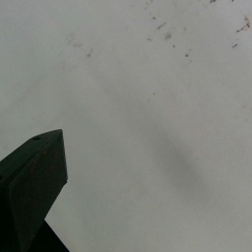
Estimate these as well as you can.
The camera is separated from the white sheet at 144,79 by 19 centimetres.
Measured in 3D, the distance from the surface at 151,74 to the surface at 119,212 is 12 centimetres.
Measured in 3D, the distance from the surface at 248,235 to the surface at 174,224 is 7 centimetres.
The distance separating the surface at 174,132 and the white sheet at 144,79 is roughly 5 centimetres.
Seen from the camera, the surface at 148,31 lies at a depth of 19 centimetres.
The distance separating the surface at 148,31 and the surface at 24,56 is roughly 11 centimetres.
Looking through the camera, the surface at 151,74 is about 19 centimetres away.
